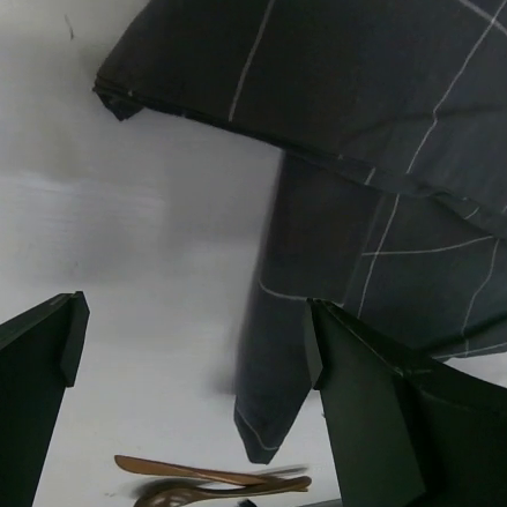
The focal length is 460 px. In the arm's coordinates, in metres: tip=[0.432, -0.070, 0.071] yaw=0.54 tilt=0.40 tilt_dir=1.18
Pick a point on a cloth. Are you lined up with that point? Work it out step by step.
Cloth: at (416, 96)
Going straight down, the gripper lands at: (153, 219)
Error right in the image ≈ 0.111 m
Error up in the image ≈ 0.044 m
Image right, in the arm's axes = (cos(yaw), sin(yaw)) = (cos(0.54), sin(0.54)) = (0.858, 0.514)
Image up, in the arm's axes = (-sin(yaw), cos(yaw)) = (-0.514, 0.858)
Move = error right × image right + error up × image up = 0.111 × (0.858, 0.514) + 0.044 × (-0.514, 0.858) = (0.073, 0.095) m
New position = tip + move = (0.432, -0.070) + (0.073, 0.095) = (0.505, 0.025) m
Length of the move = √(0.073² + 0.095²) = 0.120 m
Lined up (within 0.02 m)? 0.120 ≥ 0.02, so no
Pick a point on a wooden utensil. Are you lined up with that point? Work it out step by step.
Wooden utensil: at (172, 497)
Going straight down, the gripper lands at: (153, 219)
Error right in the image ≈ -0.003 m
Error up in the image ≈ -0.246 m
Image right, in the arm's axes = (cos(yaw), sin(yaw)) = (cos(0.54), sin(0.54)) = (0.858, 0.514)
Image up, in the arm's axes = (-sin(yaw), cos(yaw)) = (-0.514, 0.858)
Move = error right × image right + error up × image up = -0.003 × (0.858, 0.514) + (-0.246) × (-0.514, 0.858) = (0.124, -0.213) m
New position = tip + move = (0.432, -0.070) + (0.124, -0.213) = (0.556, -0.283) m
Length of the move = √(0.124² + (-0.213)²) = 0.246 m
Lined up (within 0.02 m)? 0.246 ≥ 0.02, so no
